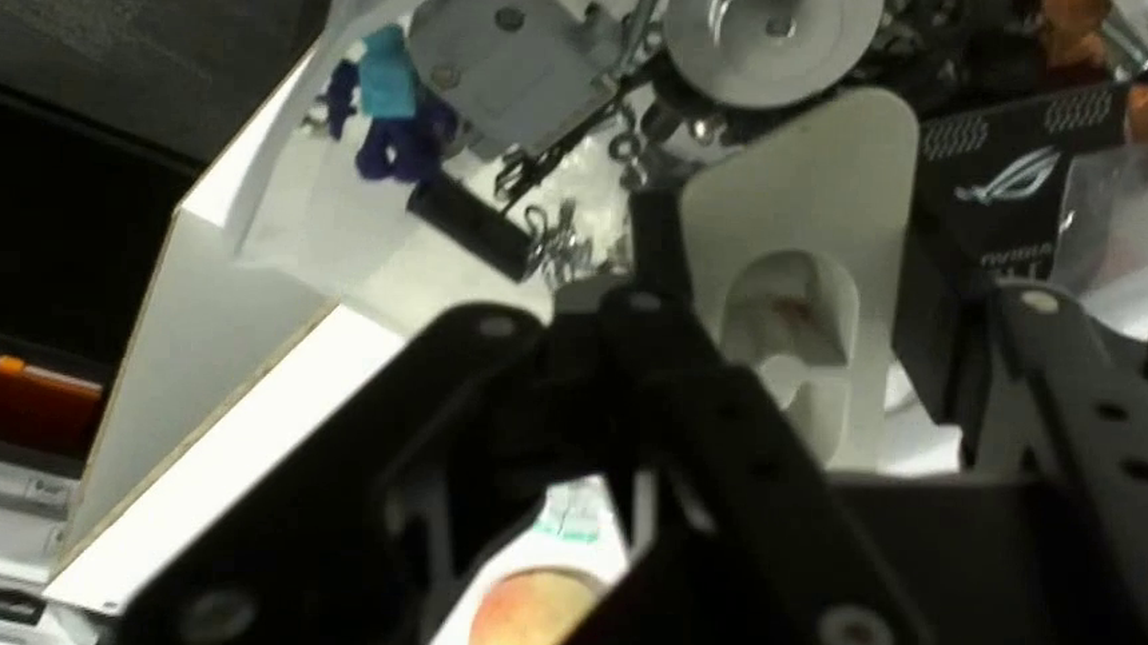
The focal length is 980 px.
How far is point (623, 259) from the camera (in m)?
0.233
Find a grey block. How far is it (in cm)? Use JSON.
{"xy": [511, 51], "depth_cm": 19.1}
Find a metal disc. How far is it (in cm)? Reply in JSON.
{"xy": [775, 7], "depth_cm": 19.0}
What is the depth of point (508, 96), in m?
0.197
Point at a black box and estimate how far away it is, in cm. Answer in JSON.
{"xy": [1004, 178], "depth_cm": 21.6}
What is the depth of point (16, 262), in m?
1.039
